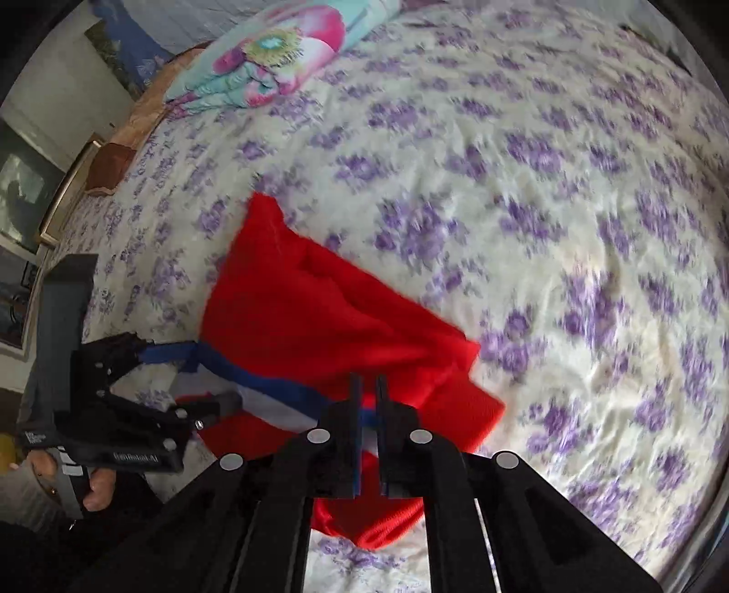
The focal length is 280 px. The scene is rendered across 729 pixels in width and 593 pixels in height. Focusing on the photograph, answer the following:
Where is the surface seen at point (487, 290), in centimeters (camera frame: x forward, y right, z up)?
(18.5, 8.5, 1.4)

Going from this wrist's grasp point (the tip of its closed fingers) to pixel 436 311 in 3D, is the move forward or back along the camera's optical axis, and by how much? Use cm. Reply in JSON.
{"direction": "forward", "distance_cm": 6.2}

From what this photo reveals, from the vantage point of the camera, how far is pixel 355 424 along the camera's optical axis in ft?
0.279

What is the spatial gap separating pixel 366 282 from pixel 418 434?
137 millimetres

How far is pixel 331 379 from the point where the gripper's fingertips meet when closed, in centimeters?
3.1

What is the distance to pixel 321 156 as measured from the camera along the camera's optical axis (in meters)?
0.268

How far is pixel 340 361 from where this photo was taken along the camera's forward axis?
0.499 feet

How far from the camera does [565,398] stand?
0.151 meters

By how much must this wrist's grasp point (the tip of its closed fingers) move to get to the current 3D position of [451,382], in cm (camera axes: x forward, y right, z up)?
(0.8, 4.3, -0.1)

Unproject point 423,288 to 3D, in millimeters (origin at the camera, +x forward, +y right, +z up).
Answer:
(199, 41, 15)

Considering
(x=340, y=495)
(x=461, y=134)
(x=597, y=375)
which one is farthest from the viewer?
(x=461, y=134)

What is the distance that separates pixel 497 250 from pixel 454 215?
0.045 meters

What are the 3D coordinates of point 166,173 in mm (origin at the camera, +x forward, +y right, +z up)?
(350, -345, 236)

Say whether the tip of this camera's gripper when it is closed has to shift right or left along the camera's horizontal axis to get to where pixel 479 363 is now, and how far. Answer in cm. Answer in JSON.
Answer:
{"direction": "right", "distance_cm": 7.4}

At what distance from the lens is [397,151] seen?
0.805ft

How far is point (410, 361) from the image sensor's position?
0.148 metres

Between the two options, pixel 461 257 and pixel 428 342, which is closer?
pixel 428 342

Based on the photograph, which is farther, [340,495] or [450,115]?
[450,115]

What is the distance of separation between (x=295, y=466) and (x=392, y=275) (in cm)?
16.4

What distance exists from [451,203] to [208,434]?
0.270m

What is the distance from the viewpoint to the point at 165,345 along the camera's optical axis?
19.8cm

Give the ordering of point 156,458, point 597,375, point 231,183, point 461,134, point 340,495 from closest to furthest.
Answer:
point 340,495 < point 156,458 < point 597,375 < point 461,134 < point 231,183

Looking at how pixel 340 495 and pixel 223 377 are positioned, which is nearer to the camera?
pixel 340 495

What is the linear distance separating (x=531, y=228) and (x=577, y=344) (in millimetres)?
96

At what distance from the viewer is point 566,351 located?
0.522ft

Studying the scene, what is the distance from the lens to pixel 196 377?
20.0 cm

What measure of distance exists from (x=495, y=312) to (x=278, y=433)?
6.49 inches
